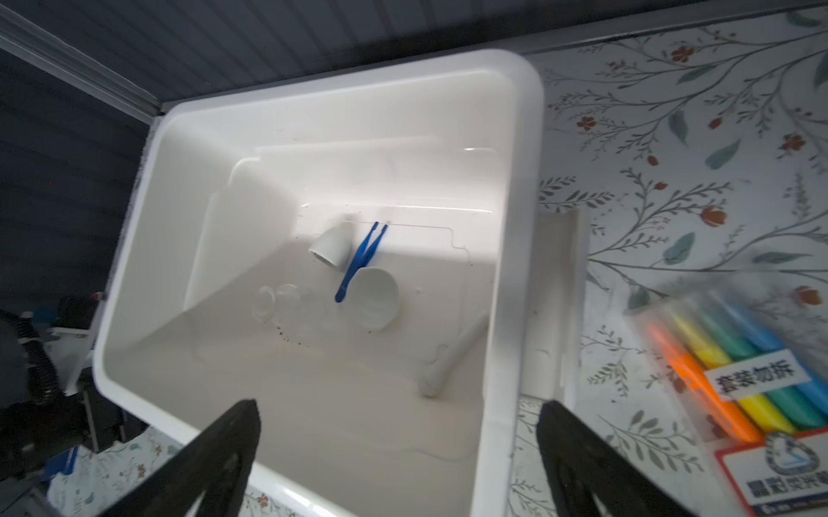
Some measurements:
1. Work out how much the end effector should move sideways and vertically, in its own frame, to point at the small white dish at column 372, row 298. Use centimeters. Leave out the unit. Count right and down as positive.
(-2.8, 11.3)
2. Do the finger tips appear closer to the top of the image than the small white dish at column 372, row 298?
no
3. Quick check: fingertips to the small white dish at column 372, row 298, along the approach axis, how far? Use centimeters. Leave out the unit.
22.1
